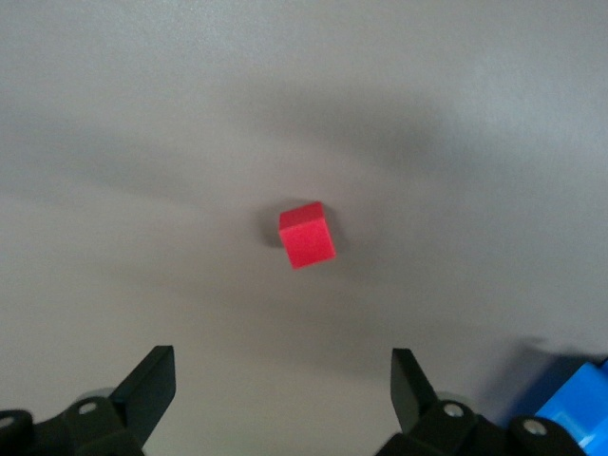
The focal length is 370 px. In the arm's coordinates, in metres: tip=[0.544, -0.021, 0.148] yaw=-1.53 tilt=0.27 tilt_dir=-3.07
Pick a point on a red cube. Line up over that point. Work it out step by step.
Red cube: pixel (307, 235)
Going straight down, the gripper lands at: (291, 261)
Gap right in the picture: about 0.012 m
Gap up in the picture: about 0.022 m
Picture right, in the arm's axes = (cos(yaw), sin(yaw)) = (cos(-1.53), sin(-1.53)) = (0.041, -0.999)
Picture up, in the arm's axes = (-sin(yaw), cos(yaw)) = (0.999, 0.041)
Move = gap right * picture right + gap up * picture up = 0.012 * (0.041, -0.999) + 0.022 * (0.999, 0.041) = (0.022, -0.011) m
New position = tip + move = (0.544, -0.021) + (0.022, -0.011) = (0.566, -0.032) m
Length of the move = sqrt(0.022^2 + (-0.011)^2) = 0.025 m
Lined up before the move (within 0.02 m)? 0.025 >= 0.02, so no
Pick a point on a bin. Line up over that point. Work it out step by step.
Bin: pixel (579, 405)
Going straight down, the gripper lands at: (291, 261)
Gap right in the picture: about 0.252 m
Gap up in the picture: about -0.148 m
Picture right, in the arm's axes = (cos(yaw), sin(yaw)) = (cos(-1.53), sin(-1.53)) = (0.041, -0.999)
Picture up, in the arm's axes = (-sin(yaw), cos(yaw)) = (0.999, 0.041)
Move = gap right * picture right + gap up * picture up = 0.252 * (0.041, -0.999) + (-0.148) * (0.999, 0.041) = (-0.138, -0.258) m
New position = tip + move = (0.544, -0.021) + (-0.138, -0.258) = (0.406, -0.279) m
Length of the move = sqrt((-0.138)^2 + (-0.258)^2) = 0.293 m
Lined up before the move (within 0.02 m)? 0.293 >= 0.02, so no
